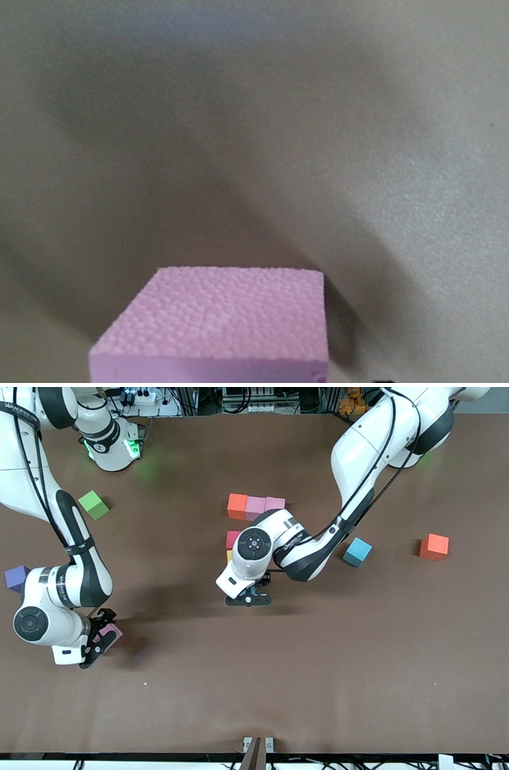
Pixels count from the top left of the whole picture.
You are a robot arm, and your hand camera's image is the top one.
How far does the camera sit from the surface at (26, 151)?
Roughly 0.164m.
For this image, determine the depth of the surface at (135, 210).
Roughly 0.162m.
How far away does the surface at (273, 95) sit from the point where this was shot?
Roughly 0.149m.
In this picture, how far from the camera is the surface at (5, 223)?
Roughly 0.170m.
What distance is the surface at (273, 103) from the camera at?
Roughly 0.149m.
